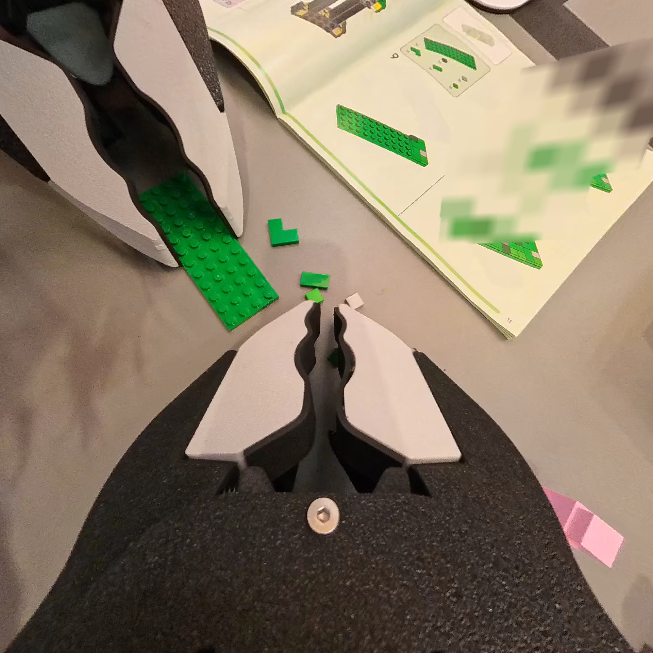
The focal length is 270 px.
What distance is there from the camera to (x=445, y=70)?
19.3 centimetres

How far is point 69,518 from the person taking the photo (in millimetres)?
125

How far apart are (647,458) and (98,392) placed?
0.951 feet

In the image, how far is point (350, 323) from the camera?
0.356 feet

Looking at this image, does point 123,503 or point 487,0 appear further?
point 487,0

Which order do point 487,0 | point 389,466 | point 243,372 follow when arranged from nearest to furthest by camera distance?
point 389,466
point 243,372
point 487,0

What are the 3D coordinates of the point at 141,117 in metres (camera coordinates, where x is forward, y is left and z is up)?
(0.171, 0.115, 0.130)

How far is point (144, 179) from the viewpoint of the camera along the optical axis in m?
0.16

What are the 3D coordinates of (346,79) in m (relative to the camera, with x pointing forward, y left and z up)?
(0.186, -0.013, 0.167)

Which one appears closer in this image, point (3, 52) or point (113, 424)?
point (3, 52)

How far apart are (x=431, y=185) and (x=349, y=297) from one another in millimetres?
92

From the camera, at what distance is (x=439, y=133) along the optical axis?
7.17 inches

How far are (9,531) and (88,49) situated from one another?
21.4 cm

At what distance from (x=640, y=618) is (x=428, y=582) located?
19.0cm

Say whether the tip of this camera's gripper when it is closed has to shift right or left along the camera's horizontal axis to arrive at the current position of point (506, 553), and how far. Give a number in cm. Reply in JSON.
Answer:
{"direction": "right", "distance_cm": 2.9}

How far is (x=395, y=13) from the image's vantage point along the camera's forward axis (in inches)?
7.50

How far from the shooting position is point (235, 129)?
17.4cm

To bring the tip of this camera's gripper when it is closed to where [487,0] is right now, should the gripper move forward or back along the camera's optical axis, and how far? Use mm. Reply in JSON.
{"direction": "forward", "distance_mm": 66}

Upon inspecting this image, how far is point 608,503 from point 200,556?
0.658 ft

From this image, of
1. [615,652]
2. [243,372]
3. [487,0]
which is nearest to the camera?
[615,652]

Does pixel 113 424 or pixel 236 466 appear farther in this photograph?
pixel 113 424

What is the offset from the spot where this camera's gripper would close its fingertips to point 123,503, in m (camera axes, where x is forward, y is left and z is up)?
(-0.089, 0.040, -0.045)

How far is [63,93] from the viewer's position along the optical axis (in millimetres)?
102

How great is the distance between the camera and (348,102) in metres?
0.18

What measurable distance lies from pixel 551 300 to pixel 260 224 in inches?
7.06

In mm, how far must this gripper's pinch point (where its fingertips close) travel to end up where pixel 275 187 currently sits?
85

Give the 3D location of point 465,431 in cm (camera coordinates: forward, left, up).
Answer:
(6.8, -3.5, -2.6)
